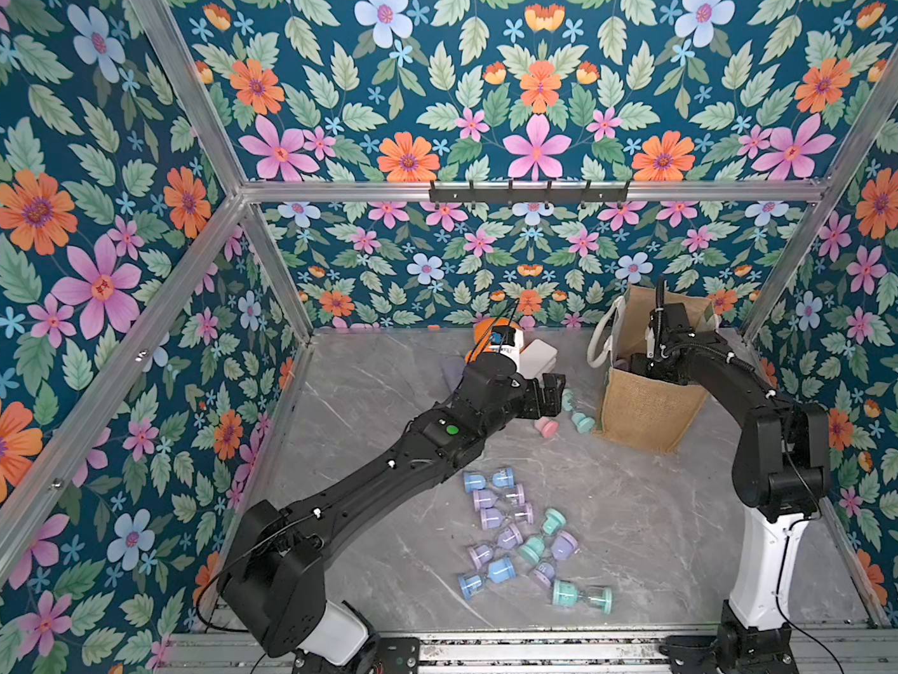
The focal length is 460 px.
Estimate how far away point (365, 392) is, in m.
1.108
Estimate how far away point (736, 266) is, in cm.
112.0
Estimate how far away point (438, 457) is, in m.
0.554
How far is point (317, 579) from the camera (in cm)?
42.8
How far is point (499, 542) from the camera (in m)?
0.862
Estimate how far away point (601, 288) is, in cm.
117.1
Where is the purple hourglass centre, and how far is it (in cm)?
(481, 554), 83.2 cm
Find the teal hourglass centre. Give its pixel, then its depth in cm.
(554, 519), 88.3 cm
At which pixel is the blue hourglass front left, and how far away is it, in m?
(462, 579), 0.807 m
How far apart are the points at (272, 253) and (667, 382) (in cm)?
89.7
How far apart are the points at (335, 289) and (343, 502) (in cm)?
81.0
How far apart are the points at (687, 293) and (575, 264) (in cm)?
30.6
